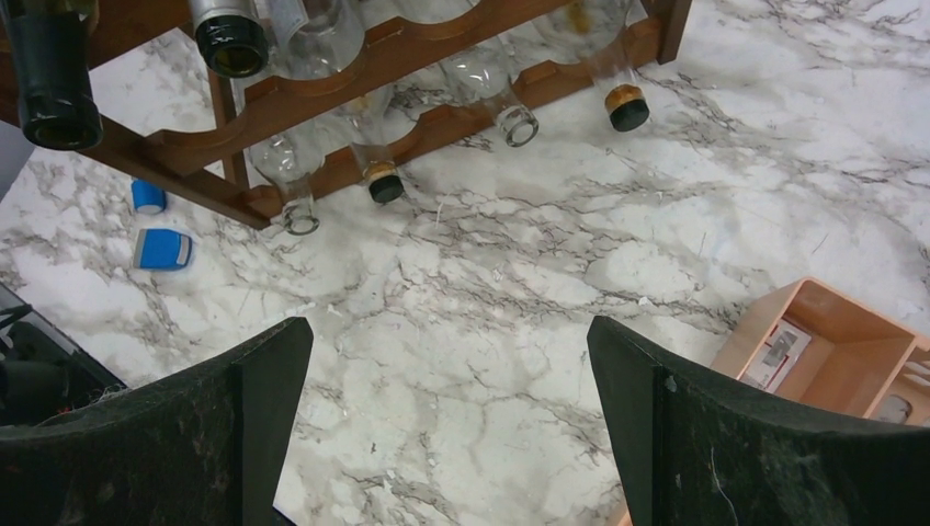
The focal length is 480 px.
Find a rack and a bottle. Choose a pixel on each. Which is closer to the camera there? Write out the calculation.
Rack: pixel (162, 158), depth ≈ 35.3 cm
Bottle: pixel (230, 38), depth ≈ 19.9 cm
Comparison: 19.9 < 35.3
Answer: bottle
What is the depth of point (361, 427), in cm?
41.6
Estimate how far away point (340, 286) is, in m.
0.45
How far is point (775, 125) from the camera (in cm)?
38.5
